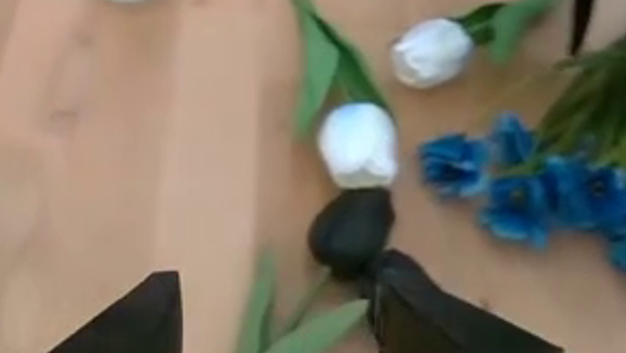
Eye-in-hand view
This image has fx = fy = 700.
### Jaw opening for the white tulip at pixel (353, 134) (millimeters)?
35 millimeters

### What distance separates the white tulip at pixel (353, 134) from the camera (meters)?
0.330 meters

